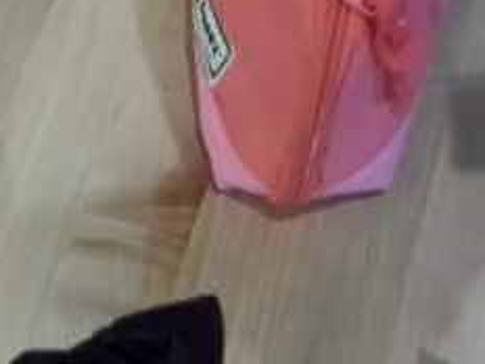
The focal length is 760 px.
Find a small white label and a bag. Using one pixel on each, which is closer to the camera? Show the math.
Small white label: pixel (214, 44), depth ≈ 29.6 cm
Bag: pixel (320, 1), depth ≈ 24.4 cm
Compare the depths: 24.4 < 29.6
Answer: bag
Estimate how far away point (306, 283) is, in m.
0.311
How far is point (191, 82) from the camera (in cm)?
33.2
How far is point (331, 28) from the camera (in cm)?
24.2
